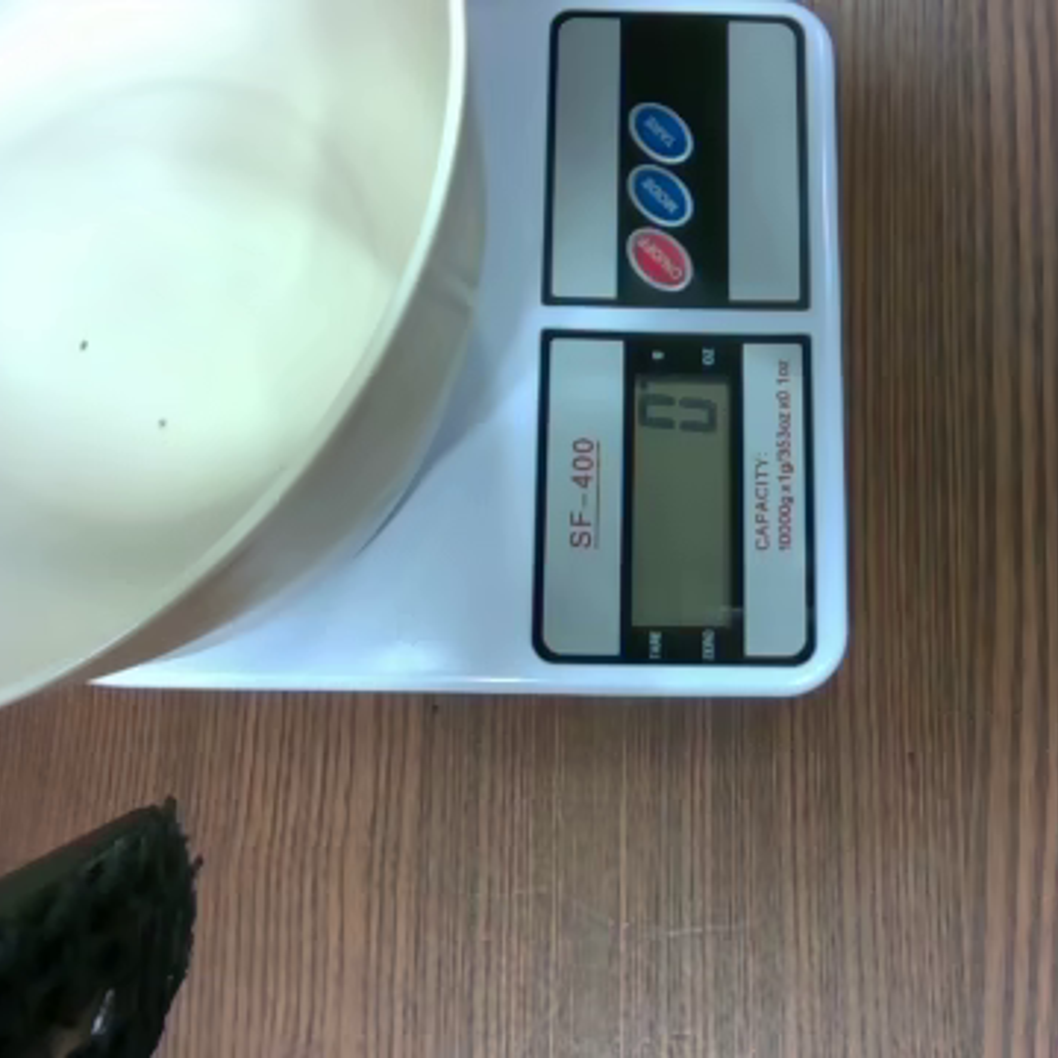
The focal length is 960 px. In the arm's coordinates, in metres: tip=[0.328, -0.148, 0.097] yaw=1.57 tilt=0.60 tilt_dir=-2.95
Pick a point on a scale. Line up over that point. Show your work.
Scale: pixel (606, 553)
Where the gripper would land: (719, 760)
Offset right in the image ≈ -0.021 m
Offset up in the image ≈ 0.042 m
Image right, in the arm's axes = (cos(yaw), sin(yaw)) = (cos(1.57), sin(1.57)) = (0.001, 1.000)
Image up, in the arm's axes = (-sin(yaw), cos(yaw)) = (-1.000, 0.001)
Move = offset right × image right + offset up × image up = -0.021 × (0.001, 1.000) + 0.042 × (-1.000, 0.001) = (-0.042, -0.021) m
Target = tip + move = (0.328, -0.148) + (-0.042, -0.021) = (0.286, -0.169) m
Length of the move = √((-0.042)² + (-0.021)²) = 0.047 m
Lined up before moving (within 0.02 m)? 0.047 ≥ 0.02, so no
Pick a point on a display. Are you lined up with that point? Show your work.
Display: pixel (686, 401)
Where the gripper would land: (719, 760)
Offset right in the image ≈ -0.006 m
Offset up in the image ≈ 0.073 m
Image right, in the arm's axes = (cos(yaw), sin(yaw)) = (cos(1.57), sin(1.57)) = (0.001, 1.000)
Image up, in the arm's axes = (-sin(yaw), cos(yaw)) = (-1.000, 0.001)
Move = offset right × image right + offset up × image up = -0.006 × (0.001, 1.000) + 0.073 × (-1.000, 0.001) = (-0.073, -0.006) m
Target = tip + move = (0.328, -0.148) + (-0.073, -0.006) = (0.255, -0.154) m
Length of the move = √((-0.073)² + (-0.006)²) = 0.073 m
Lined up (within 0.02 m)? 0.073 ≥ 0.02, so no
